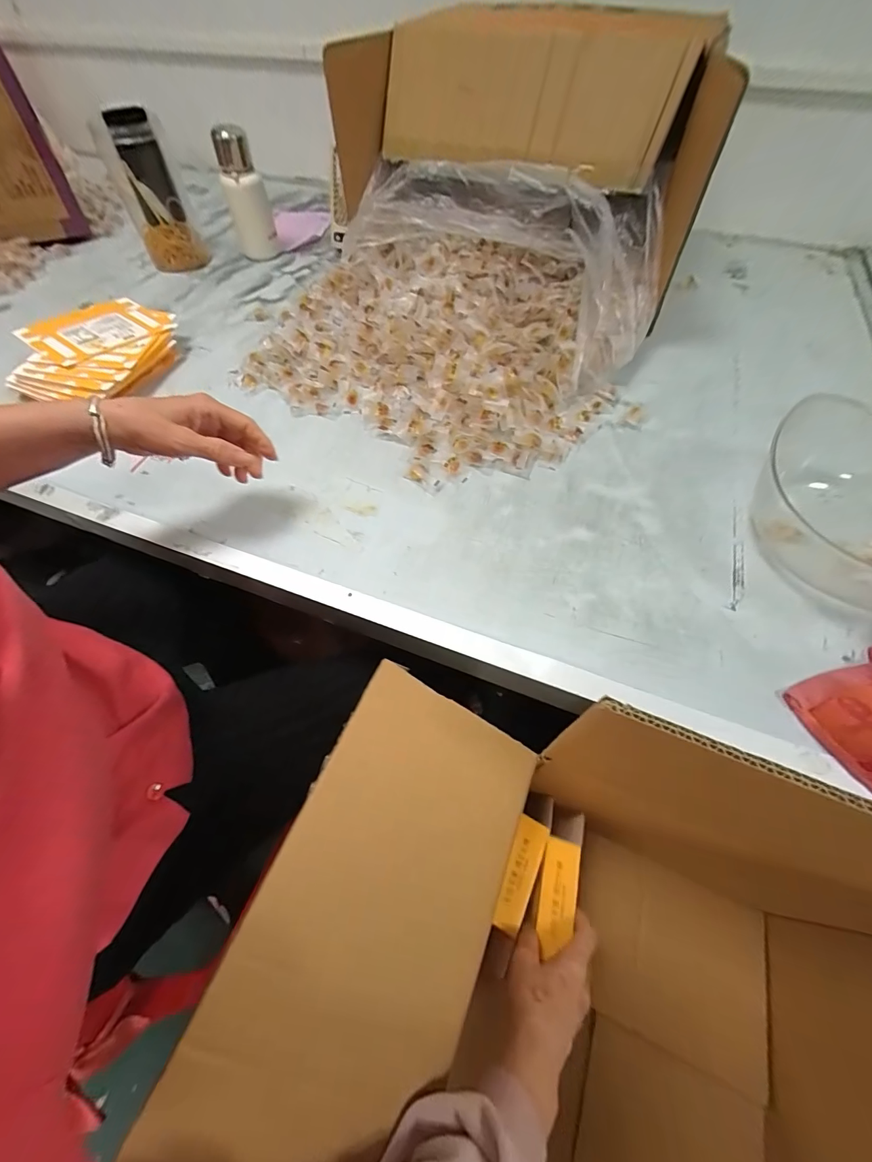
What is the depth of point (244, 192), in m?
0.751
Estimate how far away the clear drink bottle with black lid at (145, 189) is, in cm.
75.7
